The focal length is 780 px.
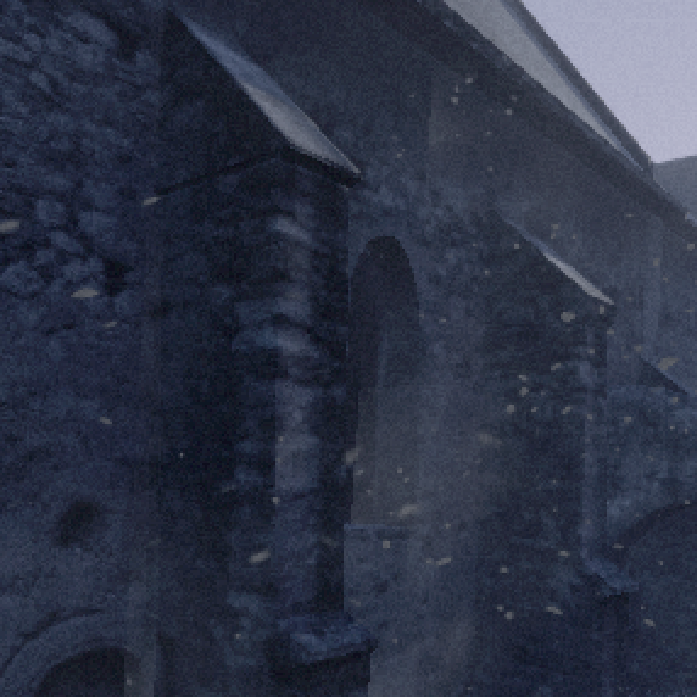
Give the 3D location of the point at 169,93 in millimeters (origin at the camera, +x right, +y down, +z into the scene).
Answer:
(-1216, -1644, 5407)

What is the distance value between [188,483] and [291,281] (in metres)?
1.44

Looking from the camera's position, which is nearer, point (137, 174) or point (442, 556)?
point (137, 174)

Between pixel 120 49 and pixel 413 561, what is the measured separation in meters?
4.98

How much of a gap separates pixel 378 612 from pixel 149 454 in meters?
2.97

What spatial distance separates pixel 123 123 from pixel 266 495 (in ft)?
8.68

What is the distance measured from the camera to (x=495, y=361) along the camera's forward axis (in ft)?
27.8

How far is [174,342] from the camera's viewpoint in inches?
202

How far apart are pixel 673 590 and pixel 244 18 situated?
30.5ft

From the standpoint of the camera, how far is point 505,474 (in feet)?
26.9

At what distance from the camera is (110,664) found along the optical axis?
15.7 ft

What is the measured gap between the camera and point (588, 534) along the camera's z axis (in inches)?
305

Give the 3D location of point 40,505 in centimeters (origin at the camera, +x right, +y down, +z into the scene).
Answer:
(-189, 97, 452)

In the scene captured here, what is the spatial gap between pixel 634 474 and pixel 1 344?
830 centimetres

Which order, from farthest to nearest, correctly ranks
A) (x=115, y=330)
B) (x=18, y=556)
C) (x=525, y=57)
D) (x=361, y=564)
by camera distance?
(x=525, y=57)
(x=361, y=564)
(x=115, y=330)
(x=18, y=556)

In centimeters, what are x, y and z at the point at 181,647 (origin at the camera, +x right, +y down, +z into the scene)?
(-108, 194, 473)

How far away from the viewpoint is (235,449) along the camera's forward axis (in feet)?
15.2

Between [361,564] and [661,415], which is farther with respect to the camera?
[661,415]

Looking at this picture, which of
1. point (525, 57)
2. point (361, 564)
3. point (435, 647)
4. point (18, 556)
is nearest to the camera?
point (18, 556)

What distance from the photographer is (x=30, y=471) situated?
4.50m

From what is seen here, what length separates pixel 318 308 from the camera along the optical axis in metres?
4.80

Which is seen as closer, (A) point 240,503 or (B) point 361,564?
(A) point 240,503

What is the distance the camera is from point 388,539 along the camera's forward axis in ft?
23.4
